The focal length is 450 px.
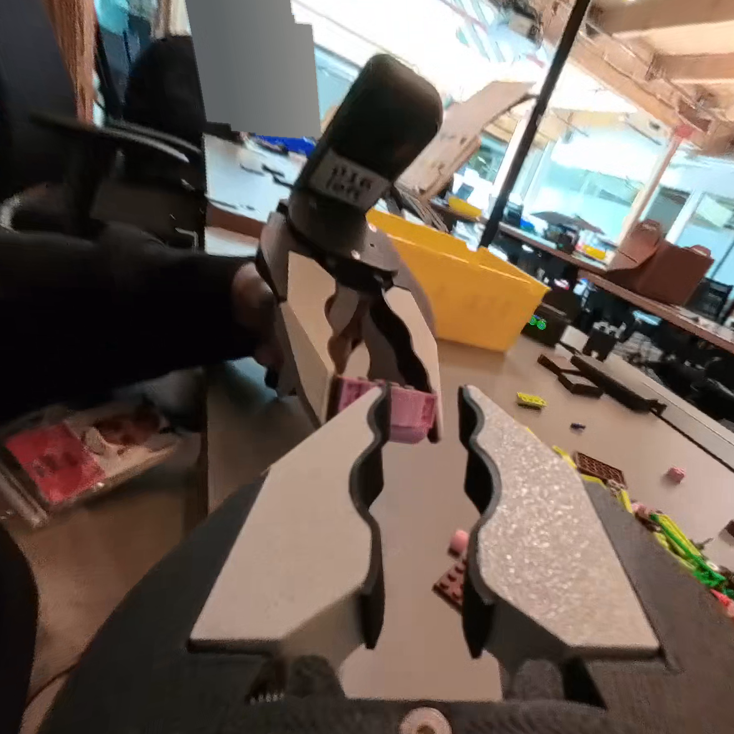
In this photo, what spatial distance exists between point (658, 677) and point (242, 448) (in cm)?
24.7

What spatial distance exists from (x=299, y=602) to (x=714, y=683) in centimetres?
5.9

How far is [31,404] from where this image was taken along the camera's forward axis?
12.57 inches

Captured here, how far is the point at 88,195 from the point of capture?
3.426 feet

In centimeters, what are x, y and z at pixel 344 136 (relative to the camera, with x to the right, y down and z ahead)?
(-0.9, -11.5, 25.3)

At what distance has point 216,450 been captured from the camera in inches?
10.36

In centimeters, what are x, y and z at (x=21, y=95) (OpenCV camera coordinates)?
(-64.8, -50.5, 104.6)

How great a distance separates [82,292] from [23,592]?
17.2cm

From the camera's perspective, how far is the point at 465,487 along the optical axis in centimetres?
10.9

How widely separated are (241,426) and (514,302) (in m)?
0.41

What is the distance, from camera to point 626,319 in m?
2.29

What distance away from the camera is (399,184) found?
1.51m

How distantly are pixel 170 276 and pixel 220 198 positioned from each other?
0.53 metres

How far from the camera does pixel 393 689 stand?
15.8 centimetres

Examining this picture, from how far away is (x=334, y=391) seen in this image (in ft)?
0.66

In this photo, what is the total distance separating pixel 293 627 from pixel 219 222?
76.2cm

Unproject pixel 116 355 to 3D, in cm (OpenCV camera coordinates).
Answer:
(-15.5, -0.3, 31.3)

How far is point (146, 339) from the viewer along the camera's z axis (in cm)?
31.3
